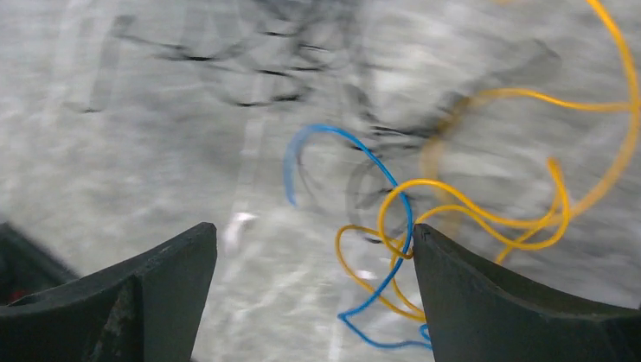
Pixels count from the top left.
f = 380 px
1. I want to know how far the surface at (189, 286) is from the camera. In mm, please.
about 119 millimetres
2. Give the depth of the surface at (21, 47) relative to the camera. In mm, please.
about 297 millimetres
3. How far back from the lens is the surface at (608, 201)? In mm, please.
about 139 millimetres
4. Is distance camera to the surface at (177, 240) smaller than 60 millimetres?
no
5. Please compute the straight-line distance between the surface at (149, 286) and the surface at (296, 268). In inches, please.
about 5.0 inches
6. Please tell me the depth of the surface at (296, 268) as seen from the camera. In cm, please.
about 21.5 centimetres
